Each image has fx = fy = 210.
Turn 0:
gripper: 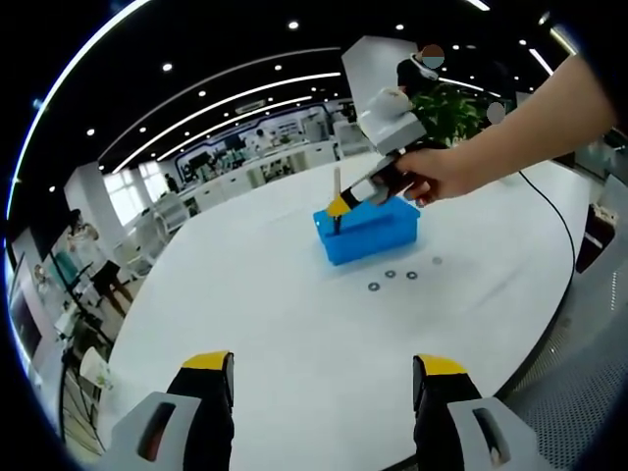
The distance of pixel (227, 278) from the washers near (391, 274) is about 306 mm.
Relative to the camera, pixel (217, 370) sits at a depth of 77 mm.
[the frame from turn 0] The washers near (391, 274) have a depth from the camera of 287 mm.
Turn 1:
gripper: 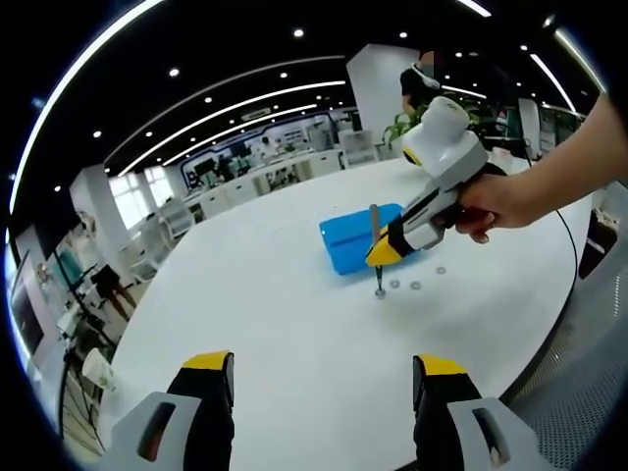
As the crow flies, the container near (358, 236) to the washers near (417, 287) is 178 mm.
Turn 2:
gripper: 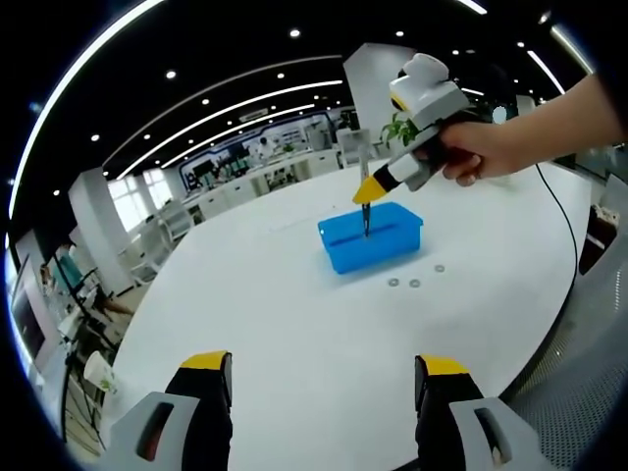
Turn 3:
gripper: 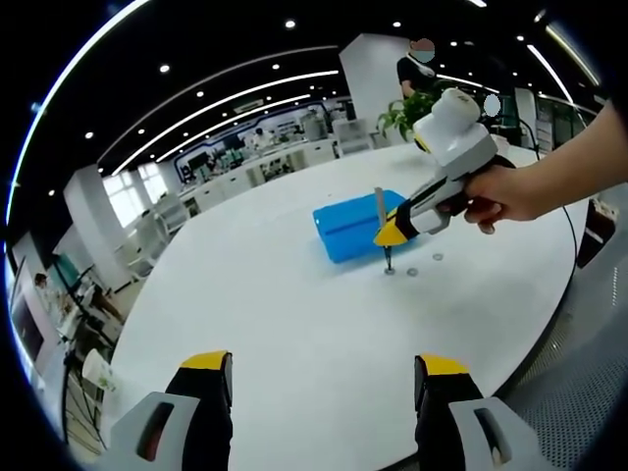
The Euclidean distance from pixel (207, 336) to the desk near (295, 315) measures 149 mm.
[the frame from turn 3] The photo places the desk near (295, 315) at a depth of 265 mm.
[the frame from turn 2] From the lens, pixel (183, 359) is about 245 mm away.
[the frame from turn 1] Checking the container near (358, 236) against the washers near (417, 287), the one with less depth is the washers.
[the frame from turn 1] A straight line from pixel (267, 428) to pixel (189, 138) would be 6354 mm long.
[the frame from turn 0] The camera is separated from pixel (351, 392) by 168 mm.
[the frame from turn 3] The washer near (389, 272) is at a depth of 284 mm.
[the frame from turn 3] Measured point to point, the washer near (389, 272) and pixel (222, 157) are 5507 mm apart.
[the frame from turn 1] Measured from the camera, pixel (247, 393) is 189 mm away.
